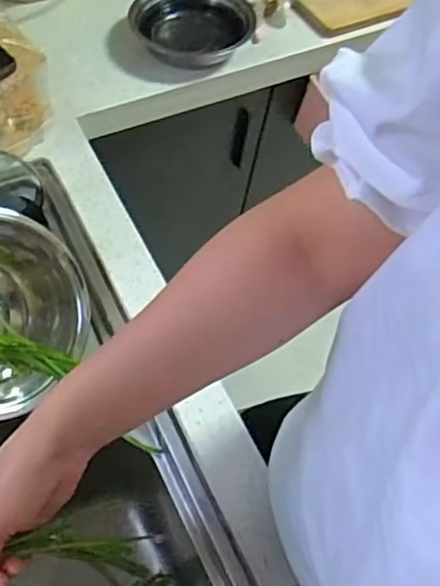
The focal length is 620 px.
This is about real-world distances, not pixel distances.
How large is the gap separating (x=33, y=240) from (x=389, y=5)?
2.336ft

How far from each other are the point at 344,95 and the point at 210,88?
660 mm

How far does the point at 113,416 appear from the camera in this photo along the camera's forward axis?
0.388 m

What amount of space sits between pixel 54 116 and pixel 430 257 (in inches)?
24.90

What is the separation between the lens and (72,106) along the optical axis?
2.689 ft

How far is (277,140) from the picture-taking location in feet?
3.782

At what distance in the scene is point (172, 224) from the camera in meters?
1.144

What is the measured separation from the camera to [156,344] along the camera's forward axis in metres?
0.385

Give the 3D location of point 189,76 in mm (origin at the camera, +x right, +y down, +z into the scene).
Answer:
(-51, -311, 899)

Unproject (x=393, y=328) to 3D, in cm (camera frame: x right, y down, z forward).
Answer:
(7.8, 1.7, 30.9)

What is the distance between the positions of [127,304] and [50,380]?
0.118m

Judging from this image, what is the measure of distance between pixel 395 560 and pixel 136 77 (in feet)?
2.482

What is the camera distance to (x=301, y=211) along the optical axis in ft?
1.242

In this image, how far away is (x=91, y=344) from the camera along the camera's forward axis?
0.694 metres

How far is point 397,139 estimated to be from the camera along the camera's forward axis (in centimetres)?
29.0

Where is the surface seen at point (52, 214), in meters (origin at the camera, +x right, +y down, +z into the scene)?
(-0.219, -0.101, 0.769)

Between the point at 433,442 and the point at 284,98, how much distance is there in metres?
0.879

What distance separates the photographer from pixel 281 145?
116.7cm
